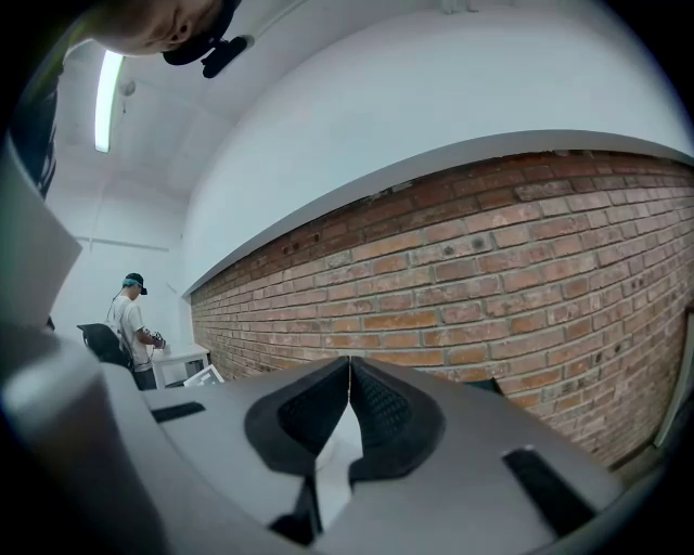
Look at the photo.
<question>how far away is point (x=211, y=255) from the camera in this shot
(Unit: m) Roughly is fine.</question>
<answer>0.97 metres or so.</answer>
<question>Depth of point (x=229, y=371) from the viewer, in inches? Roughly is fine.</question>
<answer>Its depth is about 43 inches.</answer>
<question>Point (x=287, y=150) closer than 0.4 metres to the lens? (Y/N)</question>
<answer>N</answer>
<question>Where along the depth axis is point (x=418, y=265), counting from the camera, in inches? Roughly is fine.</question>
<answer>About 18 inches.</answer>
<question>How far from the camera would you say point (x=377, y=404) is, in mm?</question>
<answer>The camera is 74 millimetres from point (x=377, y=404).</answer>
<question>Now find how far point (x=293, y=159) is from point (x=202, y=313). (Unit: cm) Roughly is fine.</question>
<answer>Somewhere around 193 centimetres.</answer>
